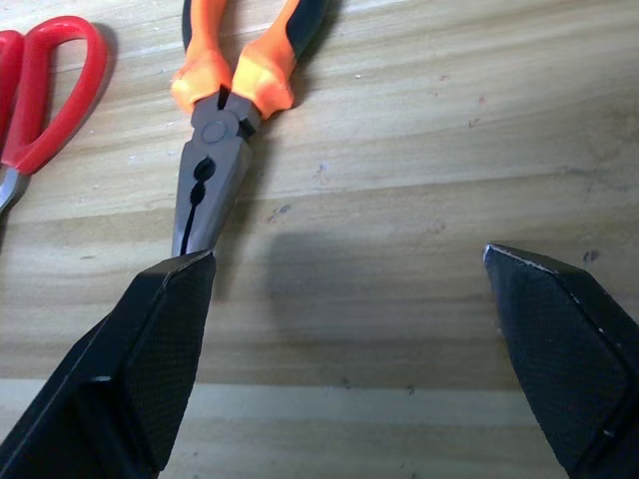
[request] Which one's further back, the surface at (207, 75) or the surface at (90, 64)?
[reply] the surface at (90, 64)
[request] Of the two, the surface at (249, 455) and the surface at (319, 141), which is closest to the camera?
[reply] the surface at (249, 455)
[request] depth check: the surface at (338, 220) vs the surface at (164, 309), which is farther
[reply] the surface at (338, 220)
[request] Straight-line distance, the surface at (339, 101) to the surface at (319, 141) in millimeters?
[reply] roughly 16 millimeters
